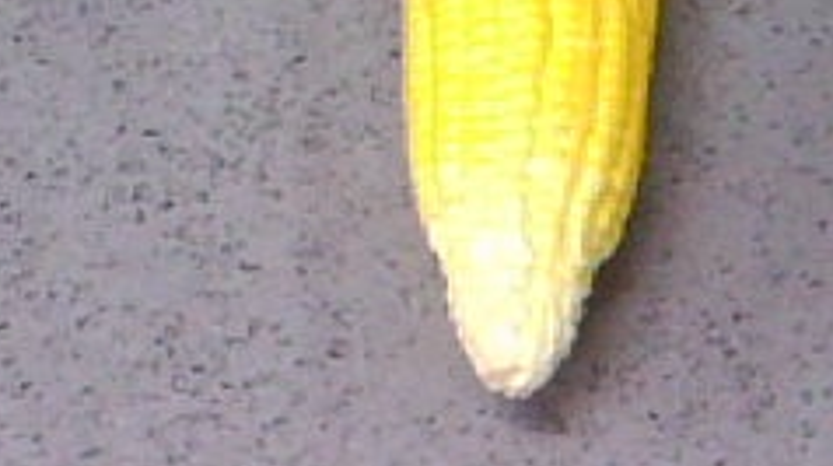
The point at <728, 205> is 0.0 centimetres above the table.
